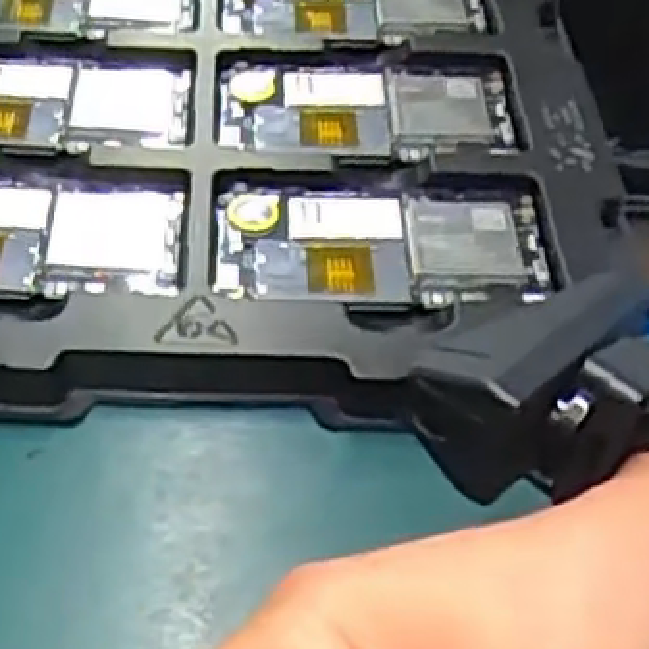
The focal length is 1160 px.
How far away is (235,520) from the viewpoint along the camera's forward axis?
15.15 inches

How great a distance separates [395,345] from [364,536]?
6.7 centimetres

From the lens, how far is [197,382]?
41.1 centimetres

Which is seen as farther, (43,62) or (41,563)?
(43,62)

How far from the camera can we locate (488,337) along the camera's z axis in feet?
0.935

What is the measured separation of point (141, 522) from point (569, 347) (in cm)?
16.6

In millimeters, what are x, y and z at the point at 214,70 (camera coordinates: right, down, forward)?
(-51, -118, 529)

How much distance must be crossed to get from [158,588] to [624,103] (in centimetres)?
102.9

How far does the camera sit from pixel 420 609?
225mm

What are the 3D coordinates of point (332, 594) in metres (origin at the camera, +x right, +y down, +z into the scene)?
(0.001, 0.052, 0.228)

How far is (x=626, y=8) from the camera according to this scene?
1195 millimetres

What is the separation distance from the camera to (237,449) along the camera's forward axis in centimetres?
40.3

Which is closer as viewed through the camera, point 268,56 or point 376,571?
point 376,571

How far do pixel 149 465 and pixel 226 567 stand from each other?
1.82 inches

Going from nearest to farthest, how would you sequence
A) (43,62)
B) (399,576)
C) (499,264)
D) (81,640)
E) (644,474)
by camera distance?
(399,576)
(644,474)
(81,640)
(499,264)
(43,62)

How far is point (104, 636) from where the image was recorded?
356 mm

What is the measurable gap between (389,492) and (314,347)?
0.183ft

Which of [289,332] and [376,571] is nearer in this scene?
[376,571]

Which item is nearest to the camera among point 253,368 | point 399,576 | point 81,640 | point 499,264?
point 399,576

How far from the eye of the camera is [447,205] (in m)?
0.475

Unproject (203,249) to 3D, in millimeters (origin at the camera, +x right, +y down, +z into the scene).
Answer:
(-47, -29, 449)

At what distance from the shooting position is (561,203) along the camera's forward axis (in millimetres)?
480

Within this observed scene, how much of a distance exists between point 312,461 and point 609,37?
0.929 m
